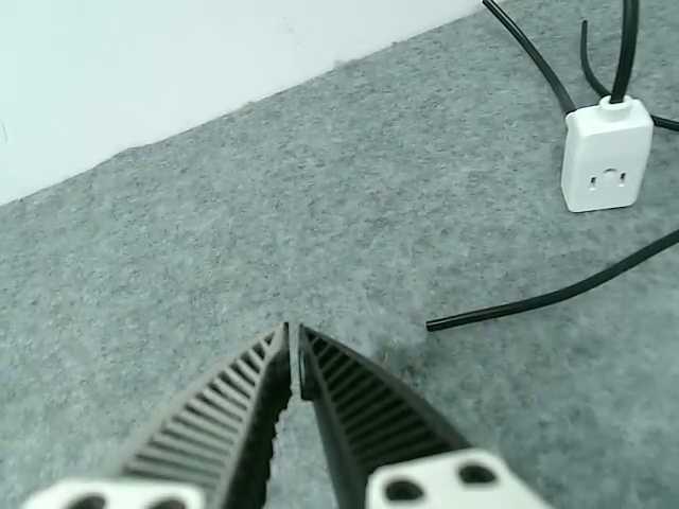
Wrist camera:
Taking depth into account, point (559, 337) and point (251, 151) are 23.8 cm apart.
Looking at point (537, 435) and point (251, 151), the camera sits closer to point (537, 435).
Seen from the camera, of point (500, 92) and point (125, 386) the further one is point (500, 92).
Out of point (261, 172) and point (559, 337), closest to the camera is point (559, 337).
